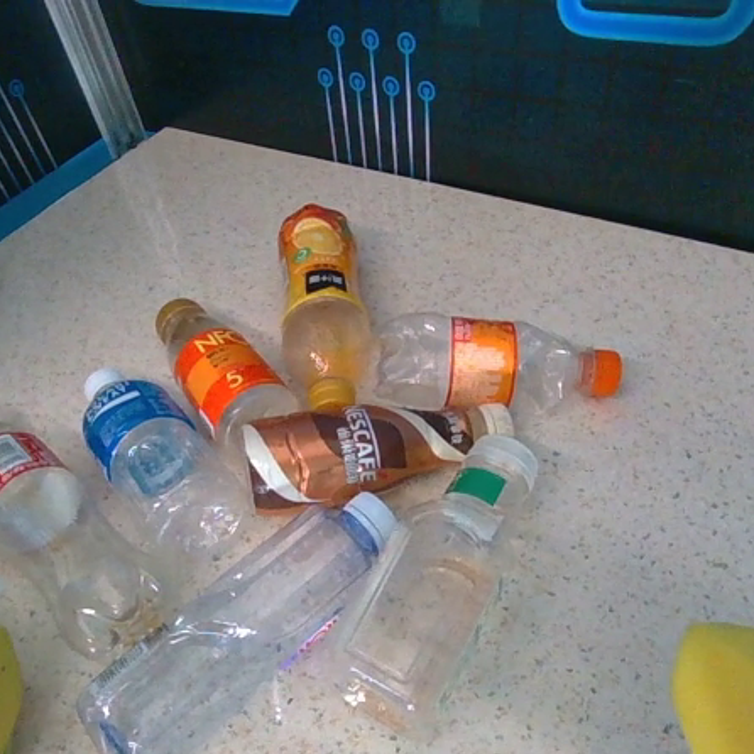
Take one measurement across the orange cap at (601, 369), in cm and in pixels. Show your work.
Real size ~ 2.9 cm
Edge pixels: (601, 350), (601, 396)
Apparent size = 396 - 350 = 46 px
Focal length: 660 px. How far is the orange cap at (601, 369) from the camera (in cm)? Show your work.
Distance = focal length * real size / apparent size = 660 * 2.9 / 46 = 41.6 cm
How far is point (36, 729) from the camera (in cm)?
34.8
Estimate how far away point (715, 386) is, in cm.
43.4
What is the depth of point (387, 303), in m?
0.535
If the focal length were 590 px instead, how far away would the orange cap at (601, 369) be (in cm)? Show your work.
Distance = focal length * real size / apparent size = 590 * 2.9 / 46 = 37.2 cm
